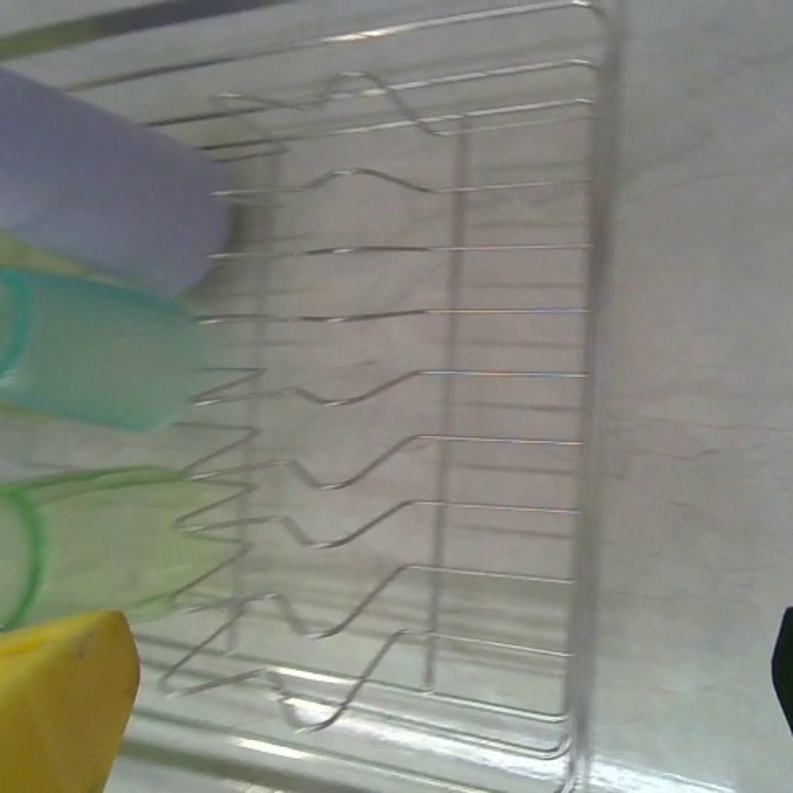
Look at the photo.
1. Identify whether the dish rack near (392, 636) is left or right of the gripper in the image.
left
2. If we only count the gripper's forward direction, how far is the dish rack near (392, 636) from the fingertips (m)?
0.174
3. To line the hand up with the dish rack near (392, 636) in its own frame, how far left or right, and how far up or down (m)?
left 0.029; down 0.181
